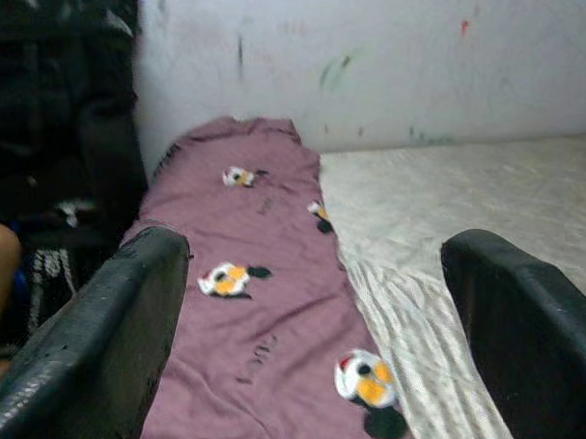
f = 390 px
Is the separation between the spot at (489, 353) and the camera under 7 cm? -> no
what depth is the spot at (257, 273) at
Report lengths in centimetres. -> 74.3 cm
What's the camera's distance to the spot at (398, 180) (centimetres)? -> 113.3 cm
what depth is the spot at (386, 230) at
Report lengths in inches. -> 35.2 in
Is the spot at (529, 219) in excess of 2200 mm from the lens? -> no
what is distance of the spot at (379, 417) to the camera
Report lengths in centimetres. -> 47.1 cm
